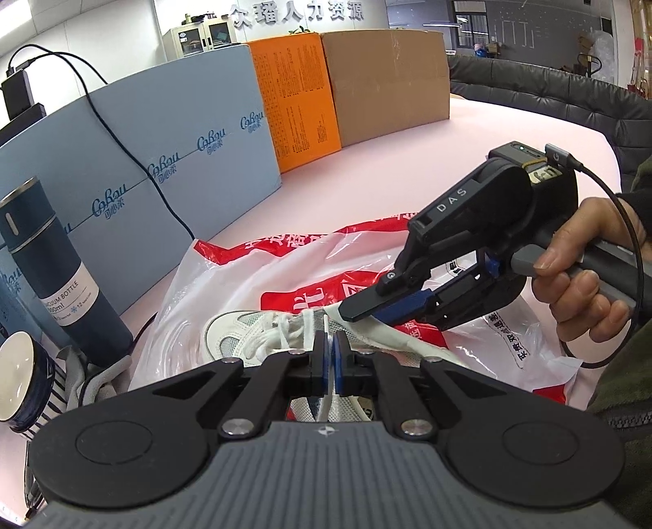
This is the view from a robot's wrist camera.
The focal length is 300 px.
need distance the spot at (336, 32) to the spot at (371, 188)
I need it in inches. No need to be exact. approx. 15 inches
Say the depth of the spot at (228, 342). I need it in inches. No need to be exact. approx. 9 inches
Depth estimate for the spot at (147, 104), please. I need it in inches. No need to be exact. approx. 12 inches
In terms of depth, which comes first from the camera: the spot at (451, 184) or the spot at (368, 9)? the spot at (451, 184)
